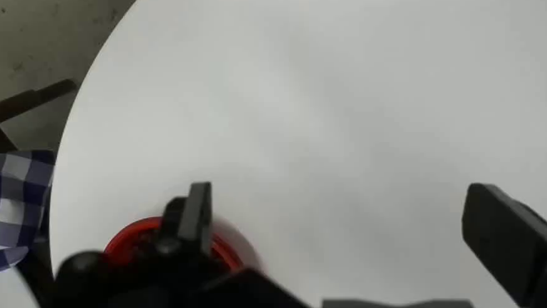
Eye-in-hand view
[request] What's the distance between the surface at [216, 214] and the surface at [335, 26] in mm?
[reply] 234
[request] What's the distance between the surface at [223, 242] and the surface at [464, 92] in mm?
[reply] 273
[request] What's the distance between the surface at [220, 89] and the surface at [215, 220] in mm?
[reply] 147
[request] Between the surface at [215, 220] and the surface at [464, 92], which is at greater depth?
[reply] surface at [215, 220]
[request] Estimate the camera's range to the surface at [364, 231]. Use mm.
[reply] 469
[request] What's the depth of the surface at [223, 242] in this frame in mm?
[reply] 481
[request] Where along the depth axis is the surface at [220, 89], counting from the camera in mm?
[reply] 469
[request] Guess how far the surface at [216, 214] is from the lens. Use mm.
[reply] 508
